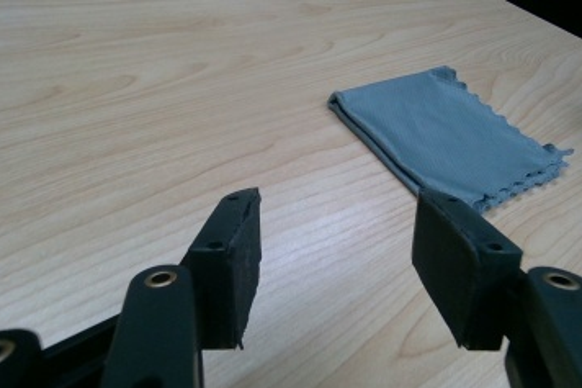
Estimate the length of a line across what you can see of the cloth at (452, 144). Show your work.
Physical size ~ 13.0 cm
Endpoints: (363, 85), (524, 192)
Size in the image = sqrt((524 - 363)**2 + (192 - 85)**2) = 193 px
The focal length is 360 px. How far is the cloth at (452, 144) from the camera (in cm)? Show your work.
Depth = focal length * physical size / size in the image = 360 * 13.0 / 193 = 24.2 cm
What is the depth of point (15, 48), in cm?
22.8
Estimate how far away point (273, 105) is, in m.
0.236
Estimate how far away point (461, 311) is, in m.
0.076
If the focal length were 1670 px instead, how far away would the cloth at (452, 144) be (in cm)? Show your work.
Depth = focal length * physical size / size in the image = 1670 * 13.0 / 193 = 112.5 cm
